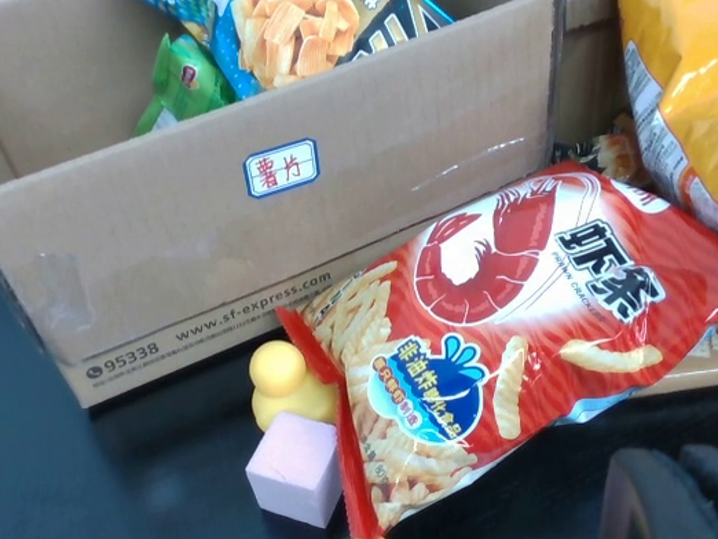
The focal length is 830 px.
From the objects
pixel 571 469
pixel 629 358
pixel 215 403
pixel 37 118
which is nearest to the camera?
pixel 629 358

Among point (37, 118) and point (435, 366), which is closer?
point (435, 366)

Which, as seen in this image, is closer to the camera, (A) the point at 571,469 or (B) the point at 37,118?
(A) the point at 571,469

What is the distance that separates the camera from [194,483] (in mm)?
428

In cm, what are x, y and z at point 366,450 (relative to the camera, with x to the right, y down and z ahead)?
(0.3, 8.0, 36.4)

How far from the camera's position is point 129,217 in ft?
1.299

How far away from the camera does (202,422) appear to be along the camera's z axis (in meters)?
0.457

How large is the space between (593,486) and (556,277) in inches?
4.15

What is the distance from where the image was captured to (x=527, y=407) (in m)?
0.360

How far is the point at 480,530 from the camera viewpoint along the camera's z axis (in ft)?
1.280

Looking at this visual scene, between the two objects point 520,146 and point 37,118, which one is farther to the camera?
point 37,118

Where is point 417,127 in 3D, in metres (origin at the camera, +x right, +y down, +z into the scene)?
(0.031, -0.075, 0.440)

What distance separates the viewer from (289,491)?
38.5cm

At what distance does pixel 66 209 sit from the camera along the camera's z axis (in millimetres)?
378

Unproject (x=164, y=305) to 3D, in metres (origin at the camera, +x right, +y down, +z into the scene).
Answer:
(-0.103, 0.019, 0.438)

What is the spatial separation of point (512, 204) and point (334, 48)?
14.4cm

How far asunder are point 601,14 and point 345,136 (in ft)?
0.609

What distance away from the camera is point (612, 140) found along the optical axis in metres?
0.533

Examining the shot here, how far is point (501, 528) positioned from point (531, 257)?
0.128 metres

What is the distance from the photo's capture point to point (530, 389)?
0.358 meters

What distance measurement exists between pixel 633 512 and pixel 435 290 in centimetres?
29.2

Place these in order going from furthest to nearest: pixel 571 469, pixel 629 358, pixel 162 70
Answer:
1. pixel 162 70
2. pixel 571 469
3. pixel 629 358

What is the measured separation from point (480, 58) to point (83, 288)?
232mm
